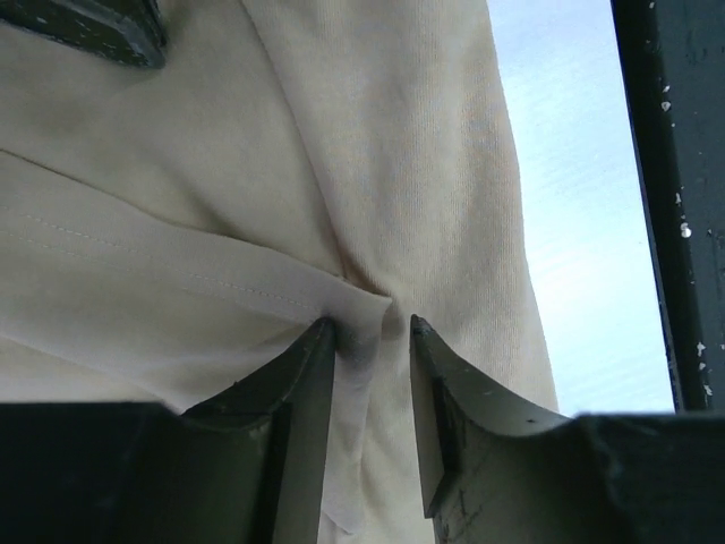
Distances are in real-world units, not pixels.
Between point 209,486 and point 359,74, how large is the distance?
0.110 m

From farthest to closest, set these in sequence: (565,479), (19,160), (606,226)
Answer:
(606,226) → (19,160) → (565,479)

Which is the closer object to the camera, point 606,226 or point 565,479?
point 565,479

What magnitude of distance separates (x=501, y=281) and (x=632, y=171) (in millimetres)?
58

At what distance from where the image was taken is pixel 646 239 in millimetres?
158

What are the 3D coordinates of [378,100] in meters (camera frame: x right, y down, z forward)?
(0.003, -0.049, 0.125)

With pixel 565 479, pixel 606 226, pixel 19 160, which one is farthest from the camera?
pixel 606 226

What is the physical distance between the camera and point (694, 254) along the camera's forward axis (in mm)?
161

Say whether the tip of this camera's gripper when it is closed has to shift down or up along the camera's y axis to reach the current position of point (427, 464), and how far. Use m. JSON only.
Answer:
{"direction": "down", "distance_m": 0.022}

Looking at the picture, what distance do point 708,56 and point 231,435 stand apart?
17.1cm

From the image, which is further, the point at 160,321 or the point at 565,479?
the point at 160,321

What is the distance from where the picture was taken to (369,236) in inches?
5.41

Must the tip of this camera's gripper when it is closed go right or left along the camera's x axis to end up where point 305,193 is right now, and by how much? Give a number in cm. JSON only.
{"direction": "left", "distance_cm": 2.0}

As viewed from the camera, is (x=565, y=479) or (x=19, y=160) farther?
(x=19, y=160)

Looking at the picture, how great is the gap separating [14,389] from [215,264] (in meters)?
0.088

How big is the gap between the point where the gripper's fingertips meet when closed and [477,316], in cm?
3.6

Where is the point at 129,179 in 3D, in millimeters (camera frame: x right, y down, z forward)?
(-70, -27, 128)

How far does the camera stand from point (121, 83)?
12.0 centimetres

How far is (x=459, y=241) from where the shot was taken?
14.4cm

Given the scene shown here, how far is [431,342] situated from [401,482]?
0.288 feet

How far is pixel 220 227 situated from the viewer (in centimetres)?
13.6

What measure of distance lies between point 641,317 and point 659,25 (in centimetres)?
10.1

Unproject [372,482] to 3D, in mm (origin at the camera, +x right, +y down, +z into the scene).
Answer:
(2, 83, 175)

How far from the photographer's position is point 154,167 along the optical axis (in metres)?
0.128

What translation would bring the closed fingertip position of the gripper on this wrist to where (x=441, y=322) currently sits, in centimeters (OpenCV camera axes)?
(2.4, -0.2, 0.3)

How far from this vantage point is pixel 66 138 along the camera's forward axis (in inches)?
4.85

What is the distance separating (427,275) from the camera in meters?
0.146
